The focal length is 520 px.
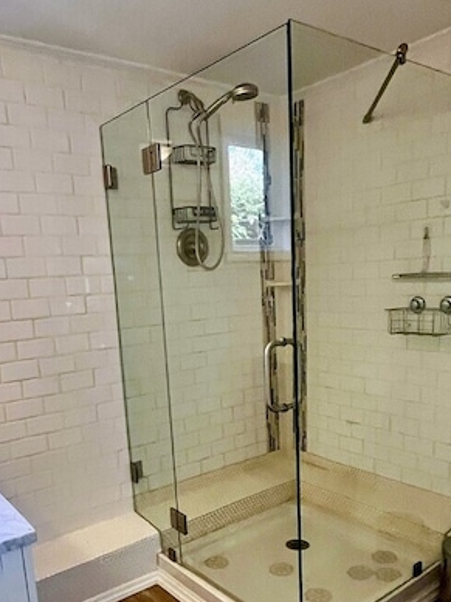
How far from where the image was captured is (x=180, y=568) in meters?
2.23

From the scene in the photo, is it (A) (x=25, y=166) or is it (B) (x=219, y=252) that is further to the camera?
(B) (x=219, y=252)

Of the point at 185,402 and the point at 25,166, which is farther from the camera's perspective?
the point at 185,402

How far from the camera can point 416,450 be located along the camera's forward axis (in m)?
2.54

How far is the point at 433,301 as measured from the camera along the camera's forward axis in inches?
99.5

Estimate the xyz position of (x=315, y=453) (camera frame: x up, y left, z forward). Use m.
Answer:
(-0.83, -0.48, 2.64)

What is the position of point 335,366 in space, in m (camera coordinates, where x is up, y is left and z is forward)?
(-0.39, -0.61, 2.86)

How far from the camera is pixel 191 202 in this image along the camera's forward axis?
275 cm

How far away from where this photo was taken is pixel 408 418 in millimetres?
2591

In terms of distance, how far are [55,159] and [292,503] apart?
6.26ft

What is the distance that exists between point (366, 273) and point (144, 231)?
1.16 meters

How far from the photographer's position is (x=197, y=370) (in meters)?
2.77

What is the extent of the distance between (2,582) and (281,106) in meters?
2.12

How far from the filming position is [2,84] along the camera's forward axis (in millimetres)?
2263

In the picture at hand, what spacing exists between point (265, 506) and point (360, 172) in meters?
1.77

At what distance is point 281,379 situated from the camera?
94.3 inches

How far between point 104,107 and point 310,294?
1.31 meters

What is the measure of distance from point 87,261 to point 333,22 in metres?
1.42

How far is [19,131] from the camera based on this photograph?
230cm

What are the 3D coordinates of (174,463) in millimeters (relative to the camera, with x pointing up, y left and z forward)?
(-876, 272, 2633)
